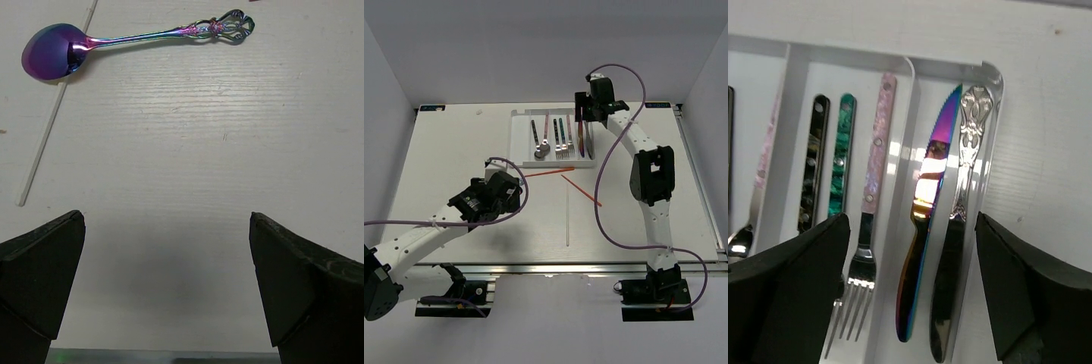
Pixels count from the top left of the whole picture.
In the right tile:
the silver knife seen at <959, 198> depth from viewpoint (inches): 9
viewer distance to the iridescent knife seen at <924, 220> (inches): 10
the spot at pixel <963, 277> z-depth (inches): 9
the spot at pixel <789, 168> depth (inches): 10
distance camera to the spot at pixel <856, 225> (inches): 10
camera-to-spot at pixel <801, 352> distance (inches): 4
